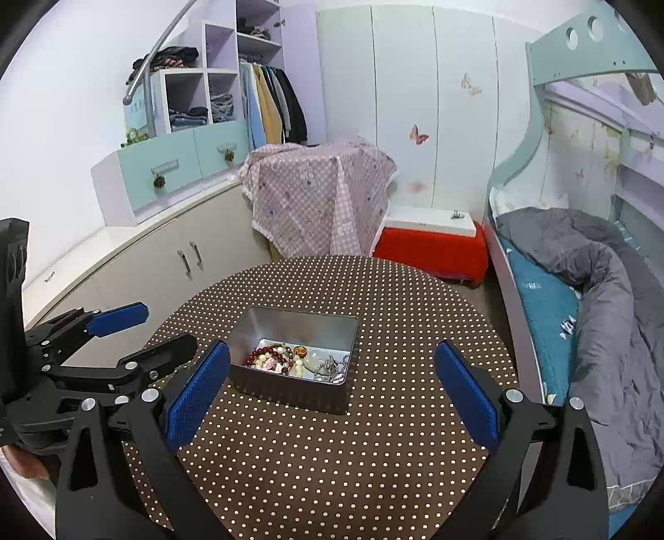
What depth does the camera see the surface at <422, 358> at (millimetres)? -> Approximately 304 millimetres.
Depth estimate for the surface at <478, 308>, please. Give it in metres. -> Approximately 1.301 metres.
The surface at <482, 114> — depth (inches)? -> Approximately 45.0 inches.
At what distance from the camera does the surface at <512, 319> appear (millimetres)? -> Approximately 830 millimetres.
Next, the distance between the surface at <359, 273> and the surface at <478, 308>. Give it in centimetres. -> Approximately 116.9 centimetres.
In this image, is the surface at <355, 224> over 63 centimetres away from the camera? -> Yes.
